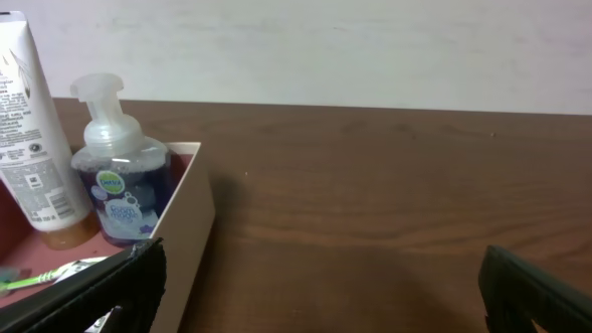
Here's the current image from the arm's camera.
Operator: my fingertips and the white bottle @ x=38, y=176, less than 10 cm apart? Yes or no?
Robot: no
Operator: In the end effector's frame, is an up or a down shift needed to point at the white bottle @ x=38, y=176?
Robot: down
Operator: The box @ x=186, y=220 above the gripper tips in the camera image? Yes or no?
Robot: yes
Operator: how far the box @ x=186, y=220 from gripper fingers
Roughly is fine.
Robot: about 20 cm
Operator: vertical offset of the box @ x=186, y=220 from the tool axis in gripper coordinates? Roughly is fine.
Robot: 9 cm down
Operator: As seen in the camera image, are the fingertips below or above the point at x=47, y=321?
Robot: above
